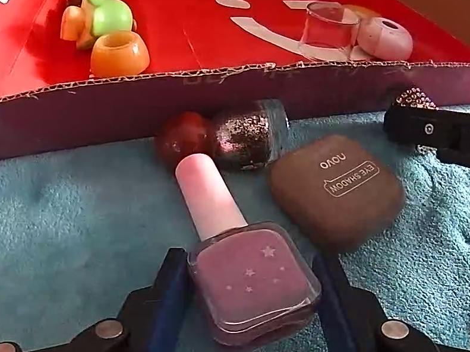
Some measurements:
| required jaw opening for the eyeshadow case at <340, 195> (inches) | 1.8 |
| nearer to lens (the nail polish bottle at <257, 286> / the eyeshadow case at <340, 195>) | nail polish bottle |
